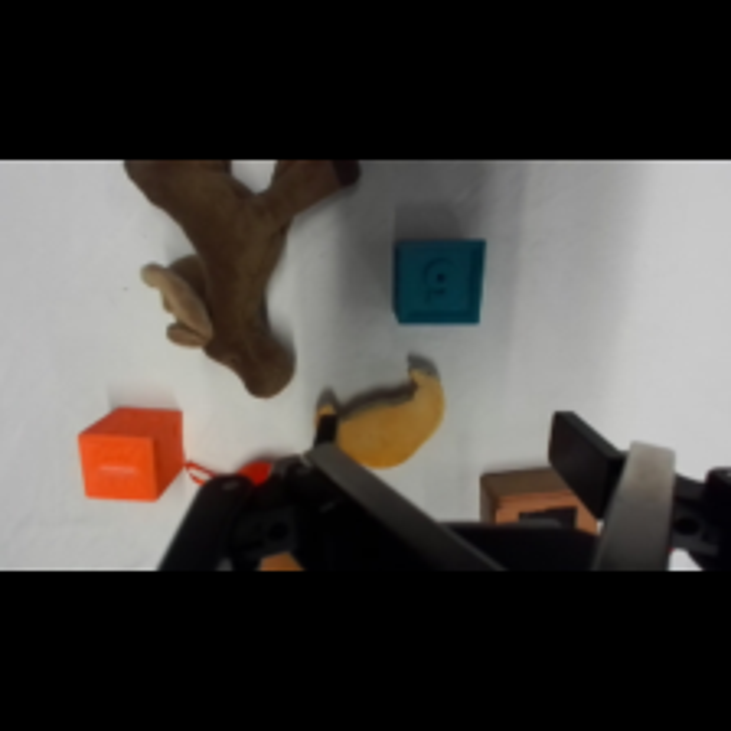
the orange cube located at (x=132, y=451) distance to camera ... 296 millimetres
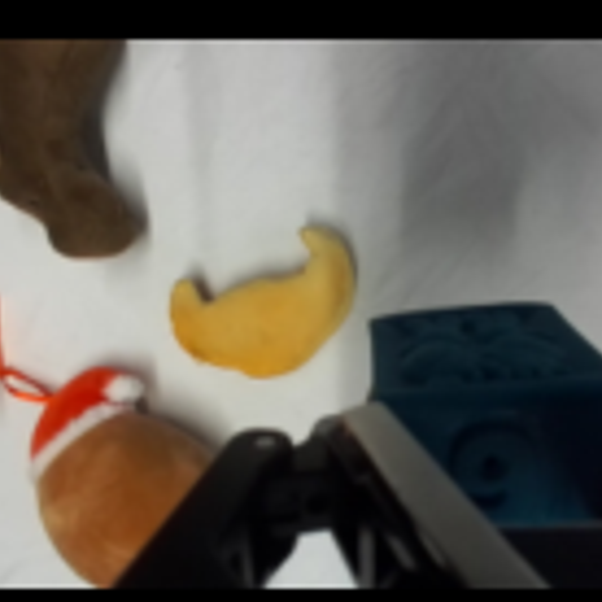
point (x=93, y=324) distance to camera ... 342 millimetres
